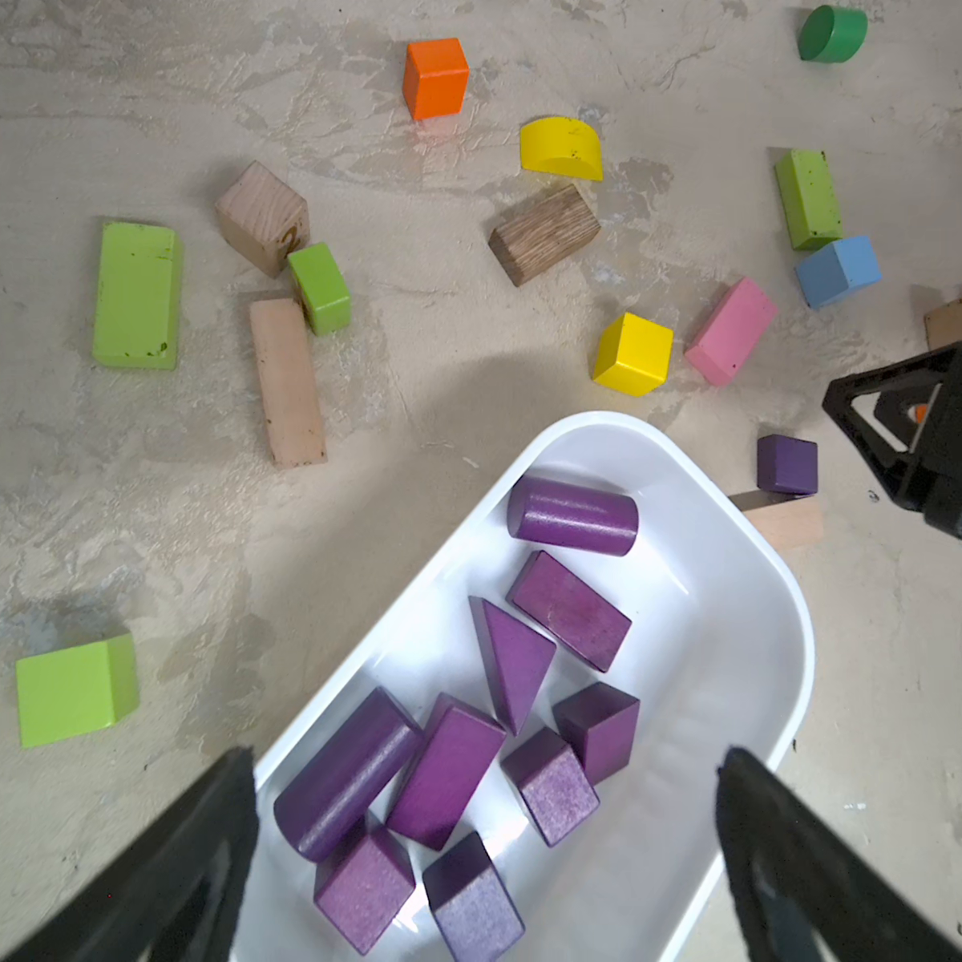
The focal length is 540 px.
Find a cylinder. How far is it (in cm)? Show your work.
Location: (566, 515)
Edge pixels: (566, 546), (579, 486)
Apparent size = √((579 − 566)² + (546 − 486)²) = 61 px
Actual size ≈ 2.8 cm
Distance from the camera = focal length × actual size ÷ apparent size = 540 × 2.8 ÷ 61 = 24.8 cm
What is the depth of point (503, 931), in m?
0.22
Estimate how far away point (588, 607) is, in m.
0.27
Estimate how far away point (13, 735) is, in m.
0.21
